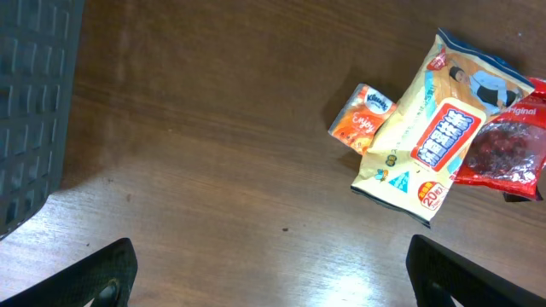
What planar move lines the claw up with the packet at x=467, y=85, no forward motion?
22.1 cm to the right, 0.4 cm up
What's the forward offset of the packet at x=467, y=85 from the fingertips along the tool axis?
24.6 cm
